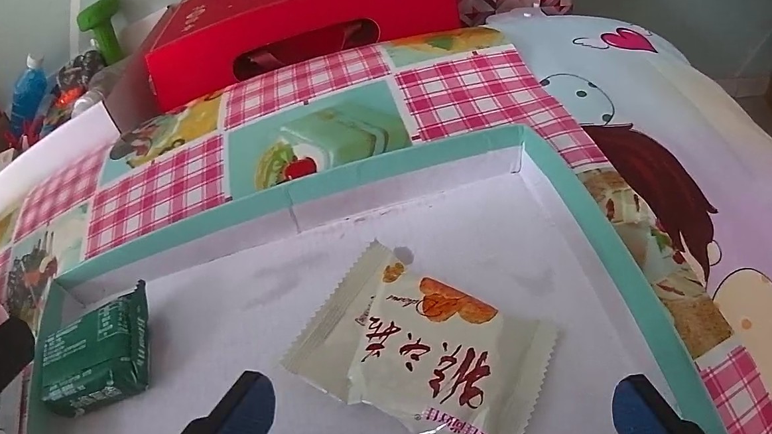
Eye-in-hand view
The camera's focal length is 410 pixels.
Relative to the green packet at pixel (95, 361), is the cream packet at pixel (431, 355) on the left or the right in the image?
right
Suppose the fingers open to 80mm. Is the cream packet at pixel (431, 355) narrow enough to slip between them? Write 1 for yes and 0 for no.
1
